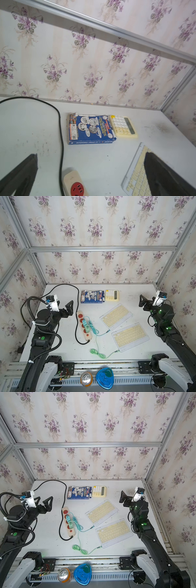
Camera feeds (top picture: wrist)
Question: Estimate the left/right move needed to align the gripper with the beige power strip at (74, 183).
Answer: 4.9 cm to the left

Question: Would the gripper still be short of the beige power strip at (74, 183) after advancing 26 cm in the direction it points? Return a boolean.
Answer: false

